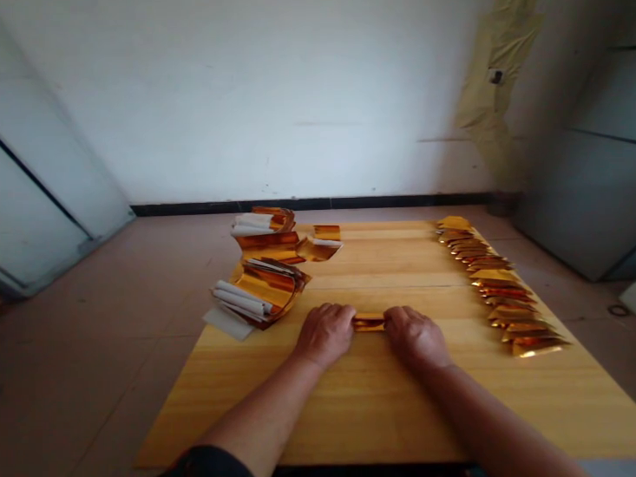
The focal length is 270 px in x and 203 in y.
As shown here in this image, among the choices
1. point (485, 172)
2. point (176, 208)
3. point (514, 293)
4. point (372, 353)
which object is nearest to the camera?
point (372, 353)

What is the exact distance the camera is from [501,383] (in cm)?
37.1

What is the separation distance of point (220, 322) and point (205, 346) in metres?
0.049

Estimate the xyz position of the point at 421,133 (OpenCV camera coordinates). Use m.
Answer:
(0.570, -0.764, 1.395)

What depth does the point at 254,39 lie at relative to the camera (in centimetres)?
119.2

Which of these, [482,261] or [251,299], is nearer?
[251,299]

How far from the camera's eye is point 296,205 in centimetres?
190.9

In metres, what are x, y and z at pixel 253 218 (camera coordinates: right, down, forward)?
(-0.149, -0.062, 0.653)

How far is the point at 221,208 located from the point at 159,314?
42.48 inches

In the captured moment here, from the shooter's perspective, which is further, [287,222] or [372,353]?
[287,222]

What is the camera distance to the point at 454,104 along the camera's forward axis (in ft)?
4.225

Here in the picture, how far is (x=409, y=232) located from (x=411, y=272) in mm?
166

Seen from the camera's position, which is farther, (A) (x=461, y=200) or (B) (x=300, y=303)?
(A) (x=461, y=200)

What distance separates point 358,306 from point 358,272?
0.096 m

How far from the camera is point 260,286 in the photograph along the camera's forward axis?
0.555m

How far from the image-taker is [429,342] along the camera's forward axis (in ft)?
1.261

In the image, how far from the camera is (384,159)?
1.510 metres

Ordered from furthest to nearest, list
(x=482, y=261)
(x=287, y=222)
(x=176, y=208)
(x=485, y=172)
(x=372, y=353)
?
(x=176, y=208) > (x=485, y=172) > (x=287, y=222) > (x=482, y=261) > (x=372, y=353)

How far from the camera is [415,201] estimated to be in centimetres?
184.3

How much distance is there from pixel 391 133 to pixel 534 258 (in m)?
1.140

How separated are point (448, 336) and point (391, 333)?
4.11 inches

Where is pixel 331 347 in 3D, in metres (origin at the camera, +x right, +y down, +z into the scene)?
(0.020, 0.200, 0.404)

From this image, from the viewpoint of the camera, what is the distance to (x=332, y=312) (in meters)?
0.438
